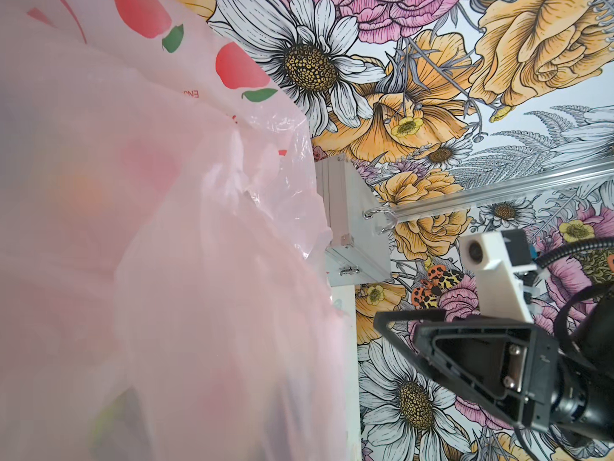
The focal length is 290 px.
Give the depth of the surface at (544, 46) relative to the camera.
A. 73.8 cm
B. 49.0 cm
B
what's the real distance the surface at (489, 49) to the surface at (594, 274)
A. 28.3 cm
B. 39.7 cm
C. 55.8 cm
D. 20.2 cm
C
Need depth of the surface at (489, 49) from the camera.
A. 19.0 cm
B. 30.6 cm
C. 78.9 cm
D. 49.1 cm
D
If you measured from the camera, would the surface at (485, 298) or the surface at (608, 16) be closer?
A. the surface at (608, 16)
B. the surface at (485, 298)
B
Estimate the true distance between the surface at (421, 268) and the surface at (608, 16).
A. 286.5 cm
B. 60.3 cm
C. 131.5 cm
B
